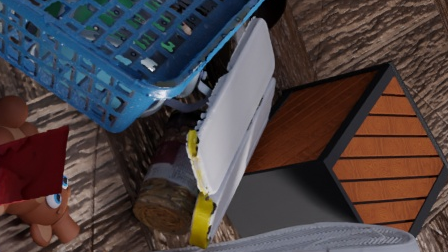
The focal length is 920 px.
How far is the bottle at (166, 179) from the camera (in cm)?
83.6
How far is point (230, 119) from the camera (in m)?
0.806
